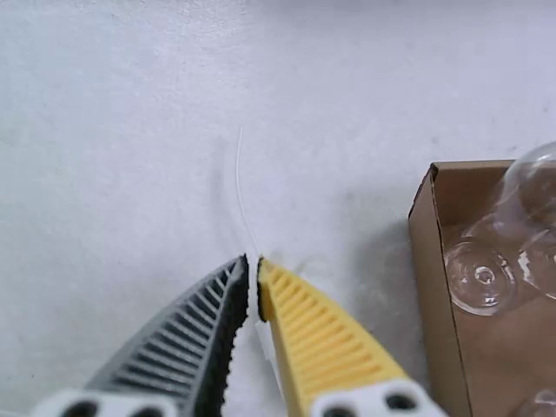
Seen from the camera, of the point at <202, 400> and the point at <165, 180> the further one is the point at <165, 180>.
Seen from the camera, of the point at <477, 70> and the point at <215, 235> the further one is the point at <477, 70>.
Depth comparison of the point at <294, 292> and the point at <98, 142>: the farther is the point at <98, 142>.
Seen from the camera, the point at <239, 151> lies at a depth of 23.3 centimetres.
